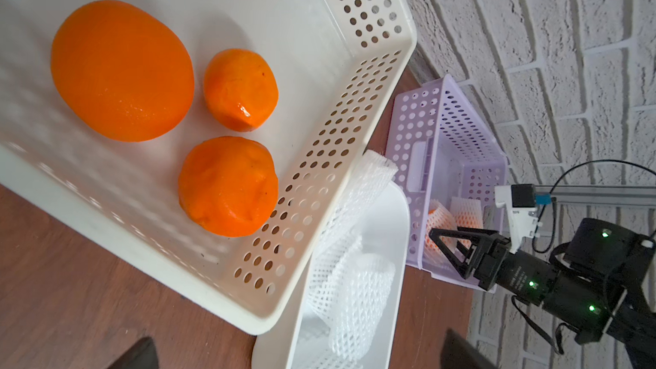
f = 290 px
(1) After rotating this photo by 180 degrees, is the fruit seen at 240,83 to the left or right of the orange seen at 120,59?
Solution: left
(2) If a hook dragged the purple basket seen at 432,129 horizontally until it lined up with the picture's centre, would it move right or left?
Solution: left
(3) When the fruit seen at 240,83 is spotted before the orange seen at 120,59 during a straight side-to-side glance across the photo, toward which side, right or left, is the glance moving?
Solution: left
